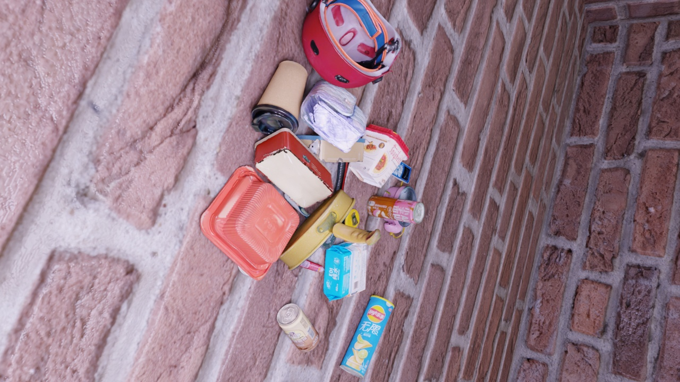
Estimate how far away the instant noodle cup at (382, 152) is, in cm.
122.4
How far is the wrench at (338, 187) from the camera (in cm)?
116.6
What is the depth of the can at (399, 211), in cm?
128.0
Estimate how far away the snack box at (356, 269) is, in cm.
127.0
